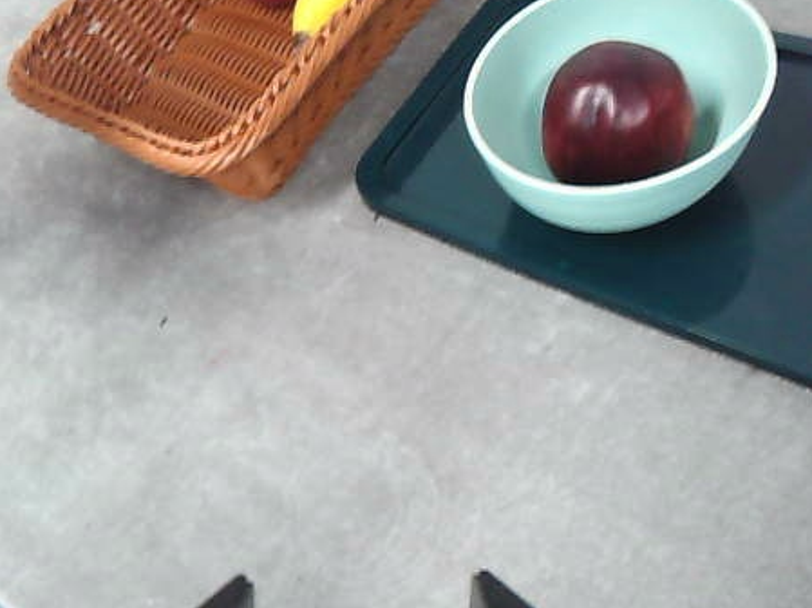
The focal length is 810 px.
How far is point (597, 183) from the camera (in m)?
0.34
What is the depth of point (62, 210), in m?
0.49
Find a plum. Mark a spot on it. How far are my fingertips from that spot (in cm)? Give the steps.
Where the fingertips would meet: at (364, 600), depth ≈ 12.3 cm
Plum: at (615, 113), depth ≈ 32.3 cm
Forward = object depth - fingertip depth = 32.3 - 12.3 = 20.0 cm
Right of the fingertips ≈ 10.1 cm
Down from the fingertips ≈ -14.5 cm
Straight-line distance = sqrt(forward^2 + right^2 + down^2) = sqrt(20.0^2 + 10.1^2 + (-14.5)^2) = 26.7 cm
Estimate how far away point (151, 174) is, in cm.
47.8
